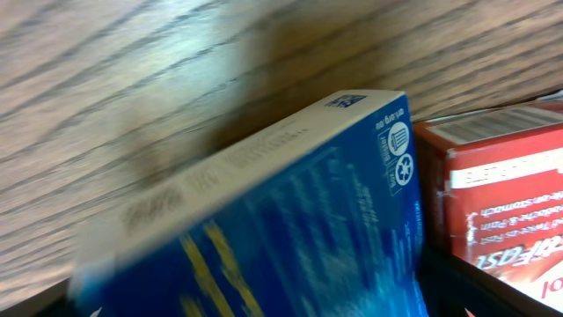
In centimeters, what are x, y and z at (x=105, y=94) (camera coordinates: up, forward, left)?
(2.0, 9.1, 5.6)

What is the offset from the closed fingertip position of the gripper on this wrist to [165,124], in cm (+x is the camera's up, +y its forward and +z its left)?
(4.6, 0.1, 3.8)

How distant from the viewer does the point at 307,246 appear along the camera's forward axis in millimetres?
64

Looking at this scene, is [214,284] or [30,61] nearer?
[214,284]

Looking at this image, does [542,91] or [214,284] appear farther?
[542,91]

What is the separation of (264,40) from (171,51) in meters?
0.028

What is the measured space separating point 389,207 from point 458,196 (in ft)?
0.068

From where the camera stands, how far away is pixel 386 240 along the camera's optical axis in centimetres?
7.4

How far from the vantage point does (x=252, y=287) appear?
61mm

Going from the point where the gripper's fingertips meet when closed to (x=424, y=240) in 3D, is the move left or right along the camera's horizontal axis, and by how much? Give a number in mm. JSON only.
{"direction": "right", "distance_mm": 43}

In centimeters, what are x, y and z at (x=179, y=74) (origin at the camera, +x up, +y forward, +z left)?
(2.6, 8.9, 3.1)

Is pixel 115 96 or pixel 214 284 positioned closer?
pixel 214 284

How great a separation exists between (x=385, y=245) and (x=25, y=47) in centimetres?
11.8

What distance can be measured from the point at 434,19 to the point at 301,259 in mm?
78

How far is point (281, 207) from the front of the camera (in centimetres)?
6.0

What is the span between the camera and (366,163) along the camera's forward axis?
6.8 cm

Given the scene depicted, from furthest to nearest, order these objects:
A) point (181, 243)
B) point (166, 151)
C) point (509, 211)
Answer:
point (166, 151), point (509, 211), point (181, 243)

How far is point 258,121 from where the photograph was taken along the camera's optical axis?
96 millimetres

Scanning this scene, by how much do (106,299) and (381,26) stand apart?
9.6cm

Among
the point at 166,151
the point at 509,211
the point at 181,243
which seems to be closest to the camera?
the point at 181,243

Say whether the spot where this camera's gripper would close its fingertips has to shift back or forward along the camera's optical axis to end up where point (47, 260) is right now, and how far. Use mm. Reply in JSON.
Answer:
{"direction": "forward", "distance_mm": 24}

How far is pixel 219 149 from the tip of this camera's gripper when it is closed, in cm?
4.3

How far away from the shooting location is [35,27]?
8.3 cm

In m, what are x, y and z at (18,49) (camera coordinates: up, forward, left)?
(0.032, 0.085, 0.078)

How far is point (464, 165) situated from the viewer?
0.243 feet

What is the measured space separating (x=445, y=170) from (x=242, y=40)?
0.068 metres

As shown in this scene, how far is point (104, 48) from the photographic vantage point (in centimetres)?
8.5
